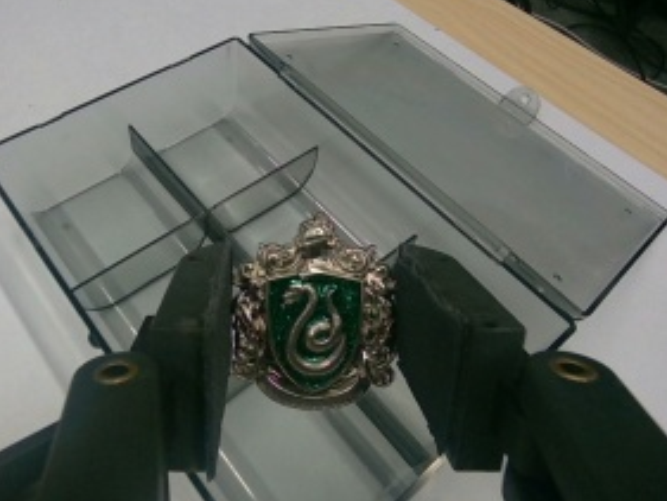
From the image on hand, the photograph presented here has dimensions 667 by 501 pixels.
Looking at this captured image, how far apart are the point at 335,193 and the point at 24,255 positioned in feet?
0.455

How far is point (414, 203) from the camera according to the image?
7.91 inches

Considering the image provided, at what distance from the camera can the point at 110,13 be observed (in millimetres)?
296

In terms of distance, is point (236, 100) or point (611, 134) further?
point (611, 134)

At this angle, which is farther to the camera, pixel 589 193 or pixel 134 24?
pixel 134 24

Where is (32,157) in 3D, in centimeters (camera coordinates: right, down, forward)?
(-11.9, -3.7, 19.1)

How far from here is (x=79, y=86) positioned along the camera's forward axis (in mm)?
260

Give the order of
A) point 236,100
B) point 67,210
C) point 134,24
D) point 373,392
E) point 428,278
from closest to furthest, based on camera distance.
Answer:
point 428,278 < point 373,392 < point 67,210 < point 236,100 < point 134,24

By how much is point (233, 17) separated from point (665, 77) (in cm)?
144.3

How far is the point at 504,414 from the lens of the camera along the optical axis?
0.077 m

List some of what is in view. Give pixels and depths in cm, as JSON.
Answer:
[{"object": "open box", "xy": [126, 224], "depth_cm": 21.8}]

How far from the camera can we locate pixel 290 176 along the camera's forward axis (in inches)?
8.80

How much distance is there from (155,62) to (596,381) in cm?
27.4

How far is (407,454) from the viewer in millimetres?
184

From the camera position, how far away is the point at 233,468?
0.172 m

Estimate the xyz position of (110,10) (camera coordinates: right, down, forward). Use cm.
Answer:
(-13.5, -14.5, 29.7)

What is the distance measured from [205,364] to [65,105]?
23.6 cm

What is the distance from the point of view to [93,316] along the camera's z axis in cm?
19.5
